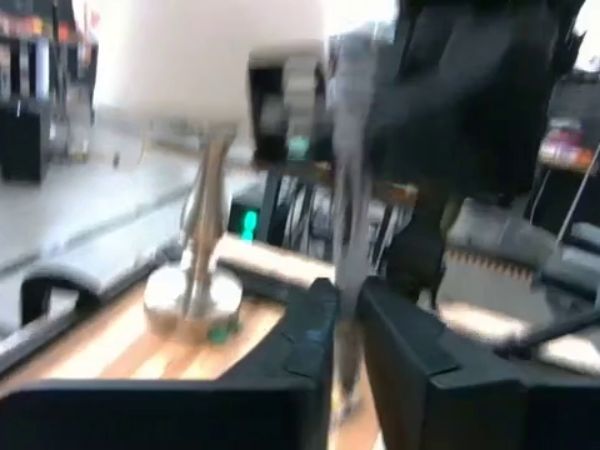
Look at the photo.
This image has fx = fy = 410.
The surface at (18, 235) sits 242 cm from the camera.
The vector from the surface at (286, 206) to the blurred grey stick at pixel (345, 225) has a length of 208 cm.
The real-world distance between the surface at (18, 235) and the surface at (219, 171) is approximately 249 cm.
